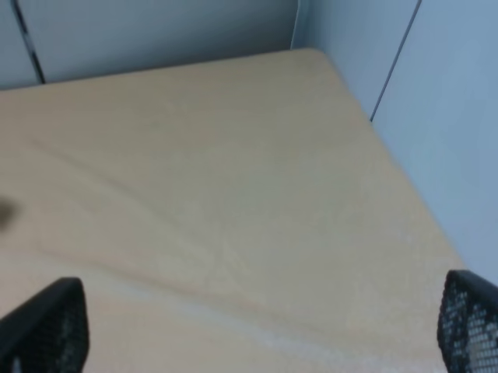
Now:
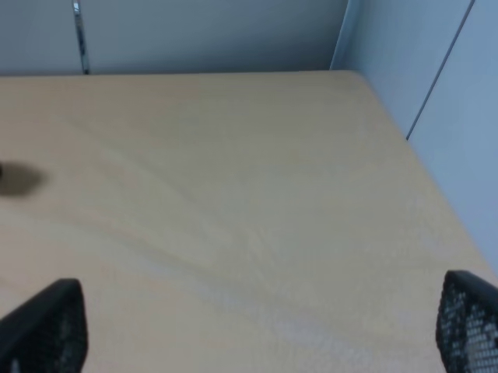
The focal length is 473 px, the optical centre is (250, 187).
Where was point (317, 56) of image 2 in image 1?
[276, 33]
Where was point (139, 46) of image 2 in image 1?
[91, 48]
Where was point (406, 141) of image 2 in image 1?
[370, 123]
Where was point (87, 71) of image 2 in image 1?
[41, 80]
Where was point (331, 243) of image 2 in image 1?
[303, 243]
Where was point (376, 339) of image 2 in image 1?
[350, 336]
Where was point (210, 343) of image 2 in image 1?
[197, 362]
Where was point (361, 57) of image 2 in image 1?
[320, 32]
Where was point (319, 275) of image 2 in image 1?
[294, 278]
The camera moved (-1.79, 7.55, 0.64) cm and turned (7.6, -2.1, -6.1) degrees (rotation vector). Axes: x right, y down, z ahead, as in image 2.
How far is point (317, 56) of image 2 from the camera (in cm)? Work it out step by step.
Match in image 1: (276, 33)
Lens distortion: small
With the camera's turn undone = (276, 33) rotated by (-7.6, 2.1, 6.1) degrees = (305, 104)
Shift in y = 104 − 56 = 48 px
Pixels from centre = 104 − 187 = -83 px
Depth = (focal length × move down − pixels from centre × move ahead) ÷ shift = (473 × 7.55 − (-83) × 0.64) ÷ 48 = (3571.15 − (-53.12)) ÷ 48 = 3624.27 ÷ 48 = 75.5 cm
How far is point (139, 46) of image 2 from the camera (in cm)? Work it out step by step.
Match in image 1: (91, 48)
Lens distortion: small
With the camera's turn undone = (91, 48) rotated by (-7.6, 2.1, 6.1) degrees = (126, 101)
Shift in y = 101 − 46 = 55 px
Pixels from centre = 101 − 187 = -86 px
Depth = (focal length × move down − pixels from centre × move ahead) ÷ shift = (473 × 7.55 − (-86) × 0.64) ÷ 55 = (3571.15 − (-55.04)) ÷ 55 = 3626.19 ÷ 55 = 65.9 cm
